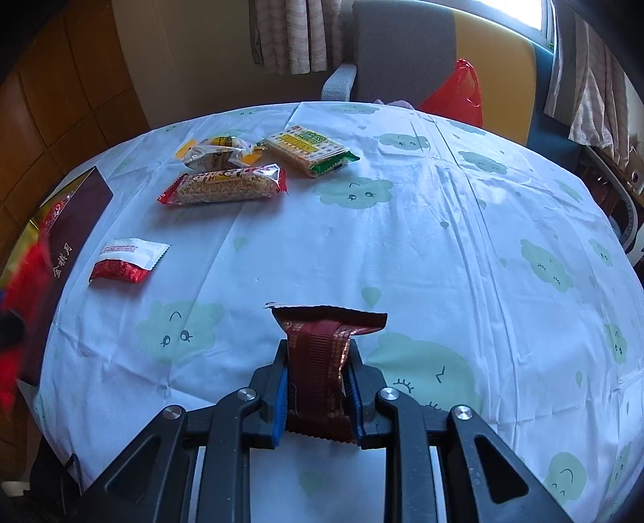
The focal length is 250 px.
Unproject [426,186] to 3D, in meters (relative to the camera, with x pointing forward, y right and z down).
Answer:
(0.196, 0.099, -0.085)

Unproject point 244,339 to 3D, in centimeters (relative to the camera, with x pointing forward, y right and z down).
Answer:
(13.1, -4.0, 3.3)

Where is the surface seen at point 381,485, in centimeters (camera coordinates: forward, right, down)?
(8.3, 3.1, 9.6)

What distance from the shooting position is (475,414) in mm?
63

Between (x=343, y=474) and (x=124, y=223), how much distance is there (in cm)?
29.5

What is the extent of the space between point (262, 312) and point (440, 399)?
110mm

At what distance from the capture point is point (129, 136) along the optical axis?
1.101 m

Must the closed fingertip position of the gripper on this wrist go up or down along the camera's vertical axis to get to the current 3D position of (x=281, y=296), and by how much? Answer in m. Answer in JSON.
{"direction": "up", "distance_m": 0.027}

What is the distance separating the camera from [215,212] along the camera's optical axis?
0.196m

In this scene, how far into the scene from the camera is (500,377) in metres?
0.104

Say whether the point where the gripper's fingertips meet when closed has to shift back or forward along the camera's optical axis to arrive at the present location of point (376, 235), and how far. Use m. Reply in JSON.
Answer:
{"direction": "forward", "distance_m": 0.039}

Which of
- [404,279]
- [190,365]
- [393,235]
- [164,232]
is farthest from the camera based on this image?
[164,232]

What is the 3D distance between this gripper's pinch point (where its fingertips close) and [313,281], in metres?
0.042

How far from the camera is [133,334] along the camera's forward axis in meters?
0.134

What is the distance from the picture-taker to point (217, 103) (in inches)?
43.23

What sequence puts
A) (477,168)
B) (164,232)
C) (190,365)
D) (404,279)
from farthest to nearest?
(477,168), (164,232), (404,279), (190,365)

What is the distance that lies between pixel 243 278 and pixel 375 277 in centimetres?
8.3

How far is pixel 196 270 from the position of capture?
6.36 inches

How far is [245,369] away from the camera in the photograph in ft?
0.397

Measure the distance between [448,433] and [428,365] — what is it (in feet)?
0.182

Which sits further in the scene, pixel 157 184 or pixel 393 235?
pixel 157 184

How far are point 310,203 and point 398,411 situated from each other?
0.164 meters

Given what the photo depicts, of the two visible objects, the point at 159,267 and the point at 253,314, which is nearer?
the point at 253,314

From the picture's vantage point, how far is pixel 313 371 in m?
0.092

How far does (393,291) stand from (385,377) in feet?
0.171

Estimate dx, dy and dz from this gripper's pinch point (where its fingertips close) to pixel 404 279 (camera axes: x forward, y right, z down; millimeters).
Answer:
(17, 54, -38)

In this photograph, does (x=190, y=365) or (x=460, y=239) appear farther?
(x=460, y=239)
